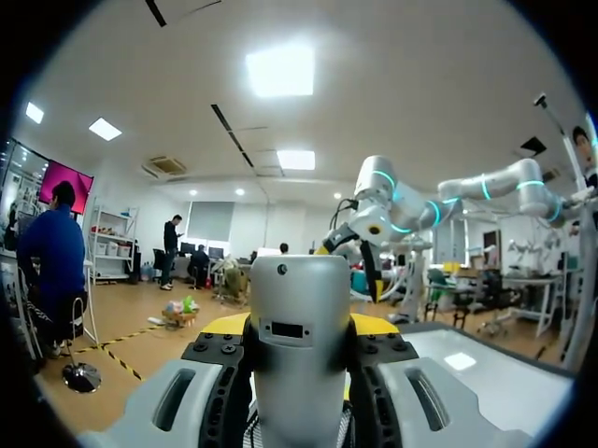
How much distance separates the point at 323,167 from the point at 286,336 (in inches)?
143.10

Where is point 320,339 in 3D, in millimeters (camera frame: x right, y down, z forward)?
(7, 44, 72)

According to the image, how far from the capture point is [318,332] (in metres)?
0.072

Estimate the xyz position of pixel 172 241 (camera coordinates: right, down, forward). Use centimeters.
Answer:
(-283.7, 21.6, 359.7)

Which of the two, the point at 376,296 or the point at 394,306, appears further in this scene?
the point at 394,306

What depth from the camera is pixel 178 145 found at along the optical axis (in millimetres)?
2591

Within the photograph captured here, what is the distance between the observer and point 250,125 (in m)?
2.284

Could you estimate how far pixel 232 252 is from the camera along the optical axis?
4846 mm

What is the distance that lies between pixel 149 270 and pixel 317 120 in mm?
4889

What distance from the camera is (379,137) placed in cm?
235.7

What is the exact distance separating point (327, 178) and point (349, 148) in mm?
1210

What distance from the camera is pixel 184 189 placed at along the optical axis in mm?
4387

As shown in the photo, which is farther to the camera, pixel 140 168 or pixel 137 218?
pixel 137 218

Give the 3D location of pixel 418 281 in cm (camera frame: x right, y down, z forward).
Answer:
(128.3, 56.4, 190.9)

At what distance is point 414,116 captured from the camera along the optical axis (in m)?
1.770

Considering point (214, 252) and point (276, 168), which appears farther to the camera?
point (214, 252)

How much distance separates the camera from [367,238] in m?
0.394

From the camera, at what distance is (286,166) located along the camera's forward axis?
3.431 meters

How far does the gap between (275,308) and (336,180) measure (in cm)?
402.5

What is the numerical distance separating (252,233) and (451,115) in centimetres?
481.3

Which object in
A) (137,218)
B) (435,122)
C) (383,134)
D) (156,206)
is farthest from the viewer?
(156,206)

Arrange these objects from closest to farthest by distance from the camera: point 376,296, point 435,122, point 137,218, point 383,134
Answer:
point 376,296 < point 435,122 < point 383,134 < point 137,218

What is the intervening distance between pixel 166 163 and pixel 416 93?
14.197 feet
